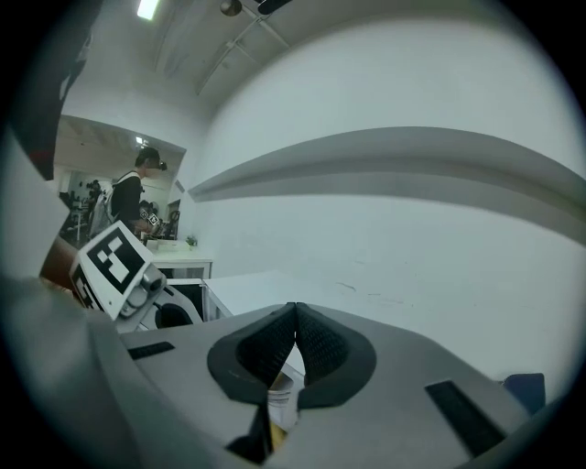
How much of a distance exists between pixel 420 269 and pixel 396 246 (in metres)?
0.107

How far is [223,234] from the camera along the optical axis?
1.059 metres

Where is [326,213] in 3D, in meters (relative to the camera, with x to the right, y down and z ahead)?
(0.129, -0.082, 0.545)

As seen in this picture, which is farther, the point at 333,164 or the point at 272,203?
the point at 272,203

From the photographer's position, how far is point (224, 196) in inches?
44.50

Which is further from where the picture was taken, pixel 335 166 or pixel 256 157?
pixel 256 157

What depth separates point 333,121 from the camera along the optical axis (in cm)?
39.1

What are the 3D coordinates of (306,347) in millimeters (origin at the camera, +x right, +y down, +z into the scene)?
(9, 86, 88)

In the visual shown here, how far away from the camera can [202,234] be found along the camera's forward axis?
1389 millimetres

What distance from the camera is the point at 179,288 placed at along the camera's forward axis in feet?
0.835

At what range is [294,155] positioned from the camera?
557 mm

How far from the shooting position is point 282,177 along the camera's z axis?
2.352 ft

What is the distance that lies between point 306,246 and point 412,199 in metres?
0.433

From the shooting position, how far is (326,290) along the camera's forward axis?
511 mm

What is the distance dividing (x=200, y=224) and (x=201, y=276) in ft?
2.170

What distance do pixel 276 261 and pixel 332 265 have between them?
28.9cm

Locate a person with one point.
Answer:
[127, 206]

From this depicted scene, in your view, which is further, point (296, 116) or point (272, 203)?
point (272, 203)
